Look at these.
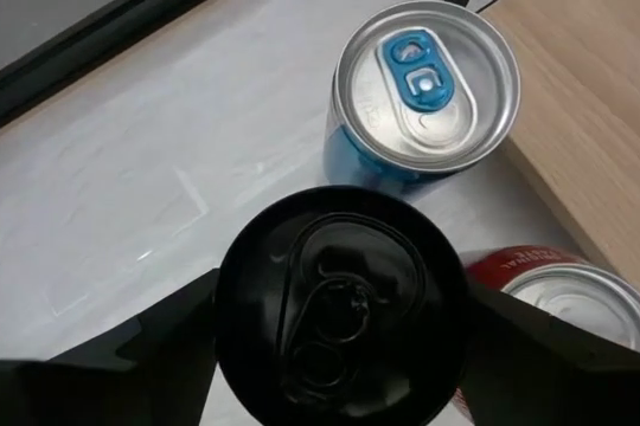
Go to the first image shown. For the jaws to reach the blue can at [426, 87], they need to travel 28 mm right, 53 mm up and 16 mm forward.
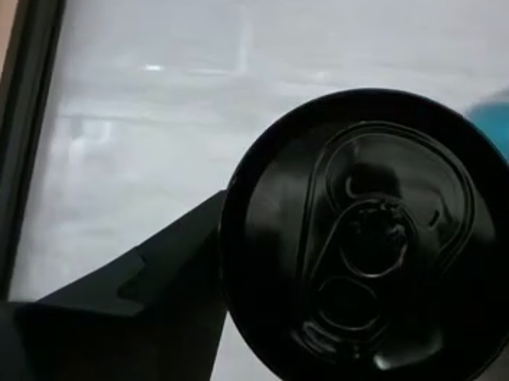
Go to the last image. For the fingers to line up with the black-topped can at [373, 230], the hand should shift 2 mm right.
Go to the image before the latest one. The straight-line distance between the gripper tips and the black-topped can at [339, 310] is 26 mm.
